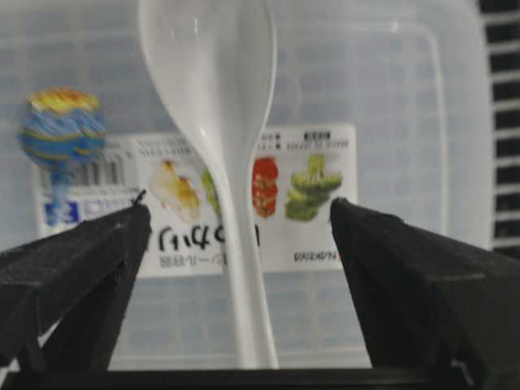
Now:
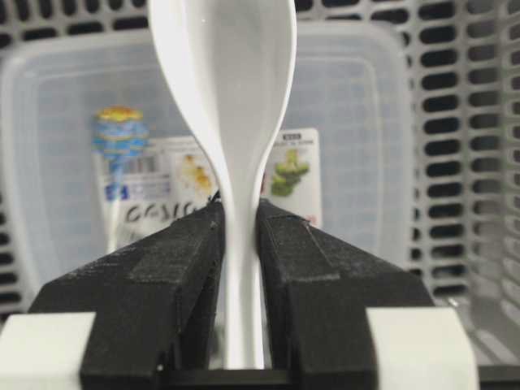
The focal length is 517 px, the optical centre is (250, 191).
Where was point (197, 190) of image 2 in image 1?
[178, 210]
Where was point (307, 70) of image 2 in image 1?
[341, 38]
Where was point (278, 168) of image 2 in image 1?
[296, 180]
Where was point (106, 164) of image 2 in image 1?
[46, 174]
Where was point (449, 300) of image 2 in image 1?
hidden
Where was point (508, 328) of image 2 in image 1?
out of view
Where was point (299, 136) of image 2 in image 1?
[328, 135]
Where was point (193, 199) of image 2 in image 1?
[173, 223]
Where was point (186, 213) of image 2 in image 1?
[163, 243]
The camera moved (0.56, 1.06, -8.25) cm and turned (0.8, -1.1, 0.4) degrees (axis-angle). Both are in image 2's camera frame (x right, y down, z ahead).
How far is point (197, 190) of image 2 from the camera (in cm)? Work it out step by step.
Match in image 1: (178, 210)
Lens distortion: small
Corrected for the turn = (178, 210) rotated by (-0.8, 1.1, -0.4) degrees = (188, 218)
Shift in y = 218 - 190 = 28 px
Pixels from centre = 218 - 191 = 27 px
Depth = (focal length * move down - pixels from centre * move ahead) / shift = (517 * 1.06 - 27 * (-8.25)) / 28 = (548.02 - (-222.75)) / 28 = 770.77 / 28 = 27.5 cm
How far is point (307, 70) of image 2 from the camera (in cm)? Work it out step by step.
Match in image 1: (341, 38)
Lens distortion: small
Corrected for the turn = (341, 38) rotated by (-0.8, 1.1, -0.4) degrees = (350, 45)
Shift in x = 350 - 307 = 43 px
Pixels from centre = 350 - 250 = 100 px
Depth = (focal length * move right - pixels from centre * move ahead) / shift = (517 * 0.56 - 100 * (-8.25)) / 43 = (289.52 - (-825)) / 43 = 1114.52 / 43 = 25.9 cm
